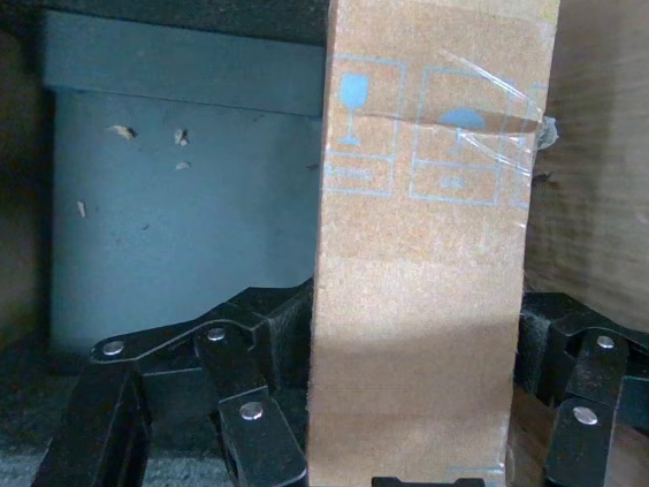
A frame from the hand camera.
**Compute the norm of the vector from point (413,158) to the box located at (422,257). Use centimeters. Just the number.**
2.4

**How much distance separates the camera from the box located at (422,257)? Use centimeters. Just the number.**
11.9

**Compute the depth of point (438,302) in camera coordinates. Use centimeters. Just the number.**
12.0

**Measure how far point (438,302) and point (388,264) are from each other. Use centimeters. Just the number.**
1.6

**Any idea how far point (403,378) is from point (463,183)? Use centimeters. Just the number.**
4.9

